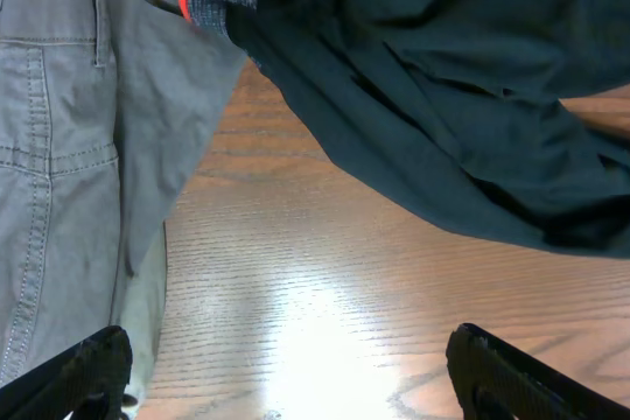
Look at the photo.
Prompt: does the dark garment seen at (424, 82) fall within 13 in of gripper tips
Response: yes

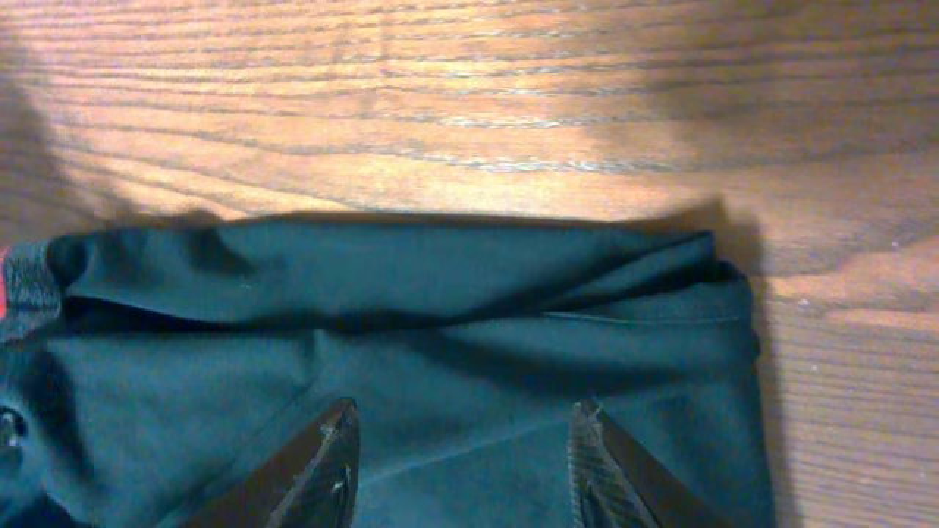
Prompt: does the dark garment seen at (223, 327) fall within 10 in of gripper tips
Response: yes

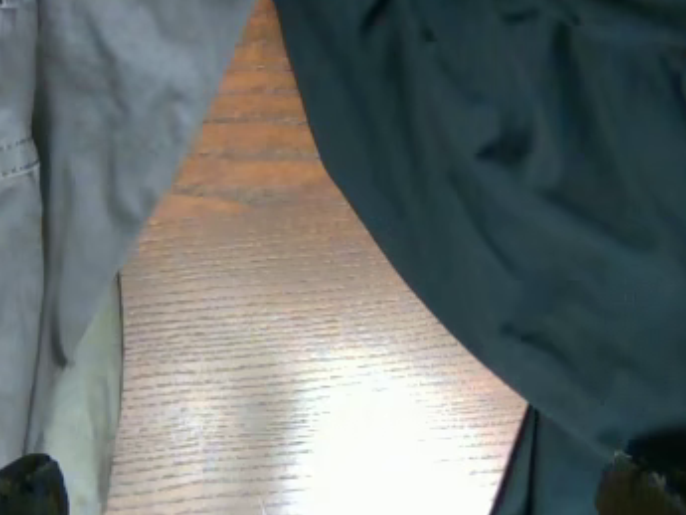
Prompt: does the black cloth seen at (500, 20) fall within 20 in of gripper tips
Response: yes

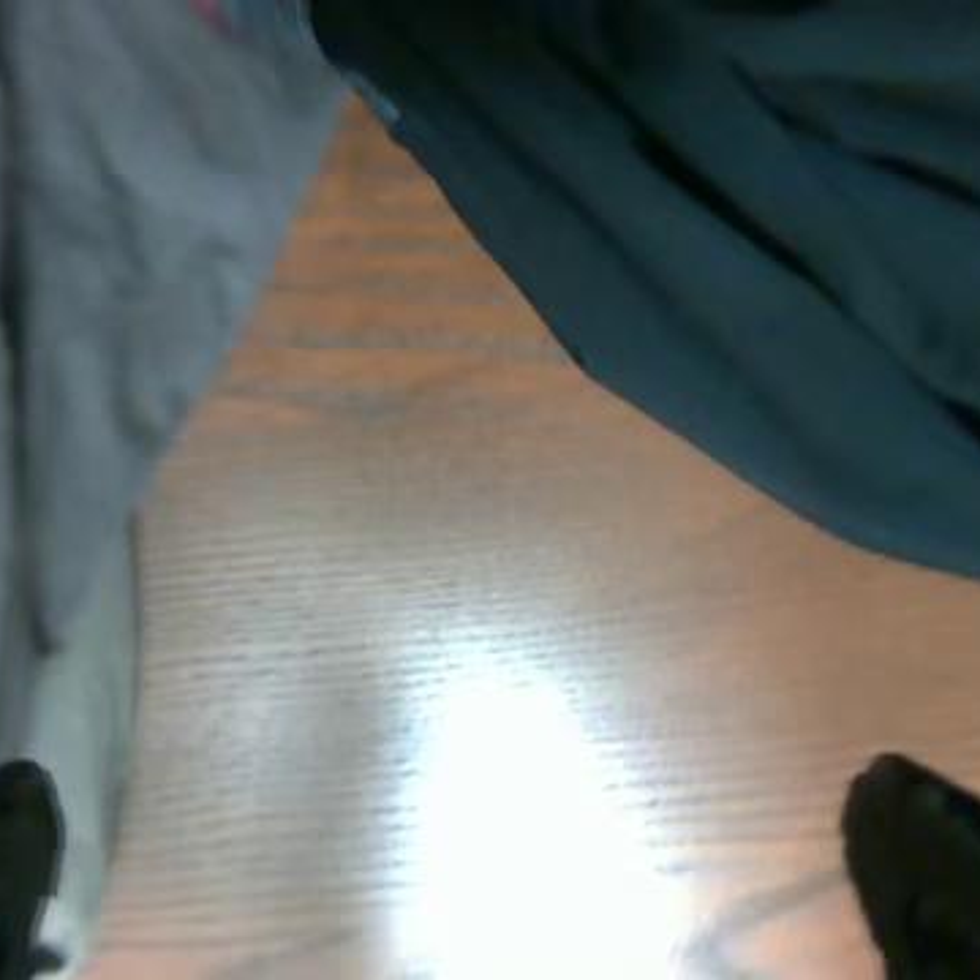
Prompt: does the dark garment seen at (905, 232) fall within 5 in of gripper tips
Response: no

